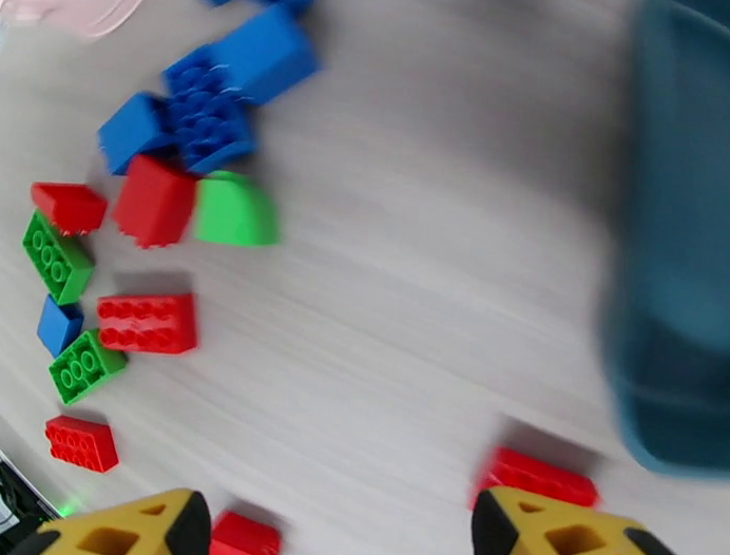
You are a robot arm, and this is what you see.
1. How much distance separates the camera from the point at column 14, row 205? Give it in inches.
10.8
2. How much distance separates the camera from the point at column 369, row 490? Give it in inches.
8.8
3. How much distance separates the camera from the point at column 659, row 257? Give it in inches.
7.0
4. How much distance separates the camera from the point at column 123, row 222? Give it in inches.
8.2
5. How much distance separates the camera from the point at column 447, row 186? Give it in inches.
8.0
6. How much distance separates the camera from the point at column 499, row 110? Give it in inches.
7.6
